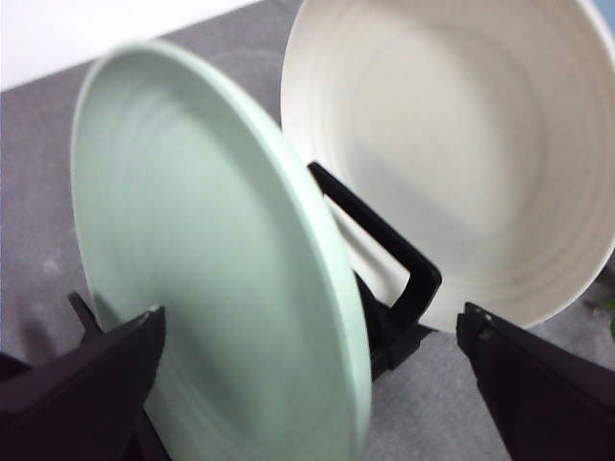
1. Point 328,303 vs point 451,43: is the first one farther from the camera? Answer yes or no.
No
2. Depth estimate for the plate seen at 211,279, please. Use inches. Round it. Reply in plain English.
It's roughly 8 inches from the lens.
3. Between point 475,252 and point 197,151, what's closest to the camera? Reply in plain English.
Point 197,151 is closer to the camera.
